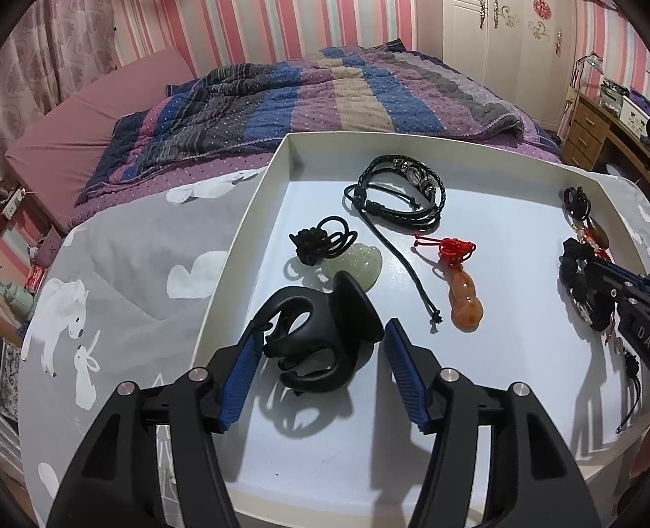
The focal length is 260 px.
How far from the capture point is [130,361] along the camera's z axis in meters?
0.127

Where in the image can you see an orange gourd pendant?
(466, 300)

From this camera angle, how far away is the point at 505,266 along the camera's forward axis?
0.144 meters

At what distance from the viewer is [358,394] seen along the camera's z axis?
0.113 meters

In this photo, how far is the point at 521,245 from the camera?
0.499 feet

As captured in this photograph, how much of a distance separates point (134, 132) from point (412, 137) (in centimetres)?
140.0

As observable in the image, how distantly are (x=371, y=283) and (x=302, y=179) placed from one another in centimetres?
11.3

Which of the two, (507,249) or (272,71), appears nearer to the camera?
(507,249)

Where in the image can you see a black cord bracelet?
(403, 191)

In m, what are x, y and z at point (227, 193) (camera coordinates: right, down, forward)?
(-0.083, -0.059, 0.203)

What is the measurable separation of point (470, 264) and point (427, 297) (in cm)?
4.2

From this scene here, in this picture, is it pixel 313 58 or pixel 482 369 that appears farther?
pixel 313 58

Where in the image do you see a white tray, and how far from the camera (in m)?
(256, 204), 0.152 m

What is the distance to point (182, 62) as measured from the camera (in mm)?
1634

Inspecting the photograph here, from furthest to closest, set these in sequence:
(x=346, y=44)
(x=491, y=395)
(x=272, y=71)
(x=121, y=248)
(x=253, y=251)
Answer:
1. (x=346, y=44)
2. (x=272, y=71)
3. (x=121, y=248)
4. (x=253, y=251)
5. (x=491, y=395)

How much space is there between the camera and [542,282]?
5.24 inches

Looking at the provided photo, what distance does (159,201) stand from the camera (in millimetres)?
219

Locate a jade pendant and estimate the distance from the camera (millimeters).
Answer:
[361, 262], 145 millimeters

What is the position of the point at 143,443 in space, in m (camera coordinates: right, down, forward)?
(-0.051, 0.051, 0.046)

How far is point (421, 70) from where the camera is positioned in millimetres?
1121

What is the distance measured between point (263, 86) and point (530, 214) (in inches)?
52.34
